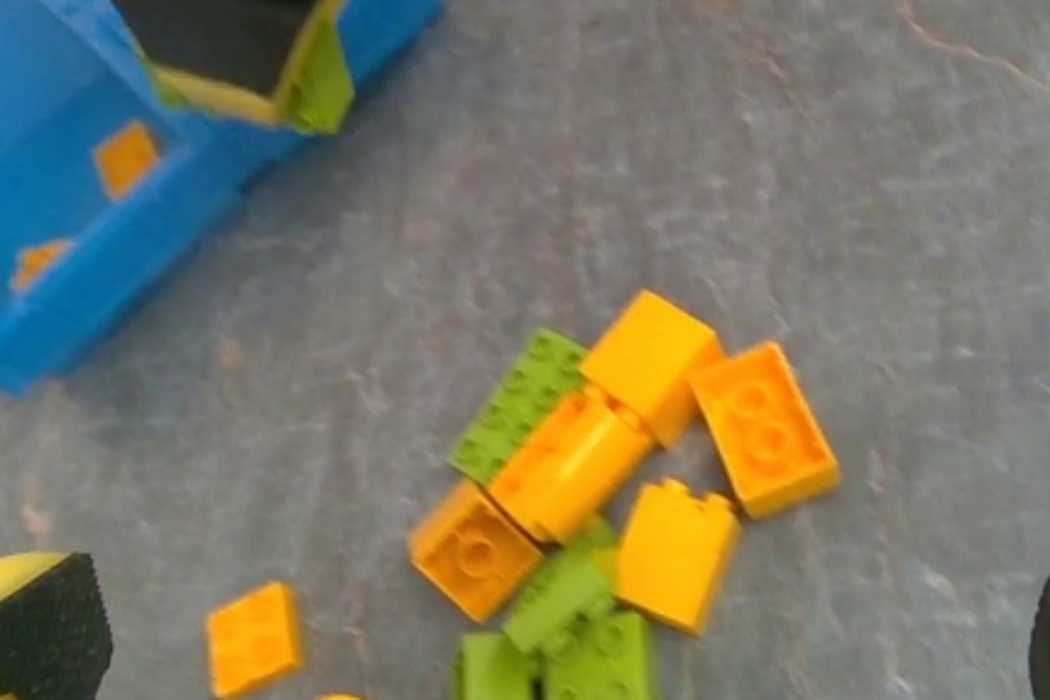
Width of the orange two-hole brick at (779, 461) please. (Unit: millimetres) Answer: Around 33 millimetres across.
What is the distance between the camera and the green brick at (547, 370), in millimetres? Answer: Estimated at 368 millimetres.
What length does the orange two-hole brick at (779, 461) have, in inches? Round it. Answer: Maybe 2 inches.
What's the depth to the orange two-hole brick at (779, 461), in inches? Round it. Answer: 12 inches or so.
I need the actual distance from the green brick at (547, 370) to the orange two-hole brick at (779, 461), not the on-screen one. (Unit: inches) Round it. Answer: Close to 4 inches.
